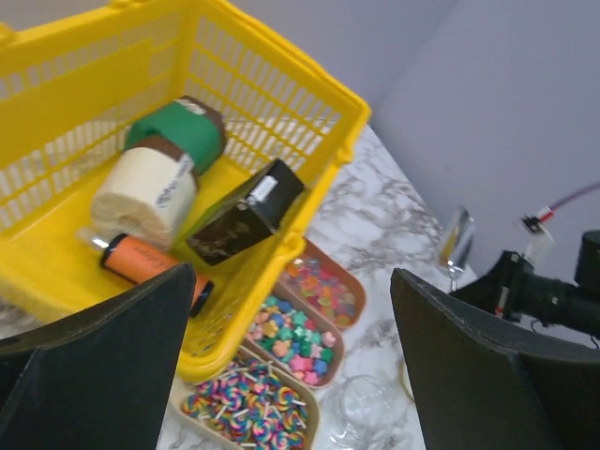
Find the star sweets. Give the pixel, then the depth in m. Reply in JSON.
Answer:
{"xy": [295, 333], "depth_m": 0.521}

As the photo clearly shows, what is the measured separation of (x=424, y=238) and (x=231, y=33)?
1.860ft

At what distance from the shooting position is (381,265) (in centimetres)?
71.4

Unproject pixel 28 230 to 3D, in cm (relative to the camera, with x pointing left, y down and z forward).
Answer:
(34.6, 0.1, 45.8)

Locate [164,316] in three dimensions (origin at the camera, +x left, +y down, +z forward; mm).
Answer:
(45, 29, 120)

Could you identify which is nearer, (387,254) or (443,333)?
(443,333)

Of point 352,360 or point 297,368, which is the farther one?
point 352,360

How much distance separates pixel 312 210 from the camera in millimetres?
374

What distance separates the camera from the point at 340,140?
52.1cm

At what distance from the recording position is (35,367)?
0.208ft

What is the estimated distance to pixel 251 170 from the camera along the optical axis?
658 mm

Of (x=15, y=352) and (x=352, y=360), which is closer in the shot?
(x=15, y=352)

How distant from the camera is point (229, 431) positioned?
429 millimetres

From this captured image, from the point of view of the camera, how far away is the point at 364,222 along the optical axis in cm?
76.2

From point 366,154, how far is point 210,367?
29.56 inches

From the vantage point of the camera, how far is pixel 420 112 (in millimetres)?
914

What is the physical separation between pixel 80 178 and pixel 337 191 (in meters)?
0.471

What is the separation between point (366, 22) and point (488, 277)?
0.536 m
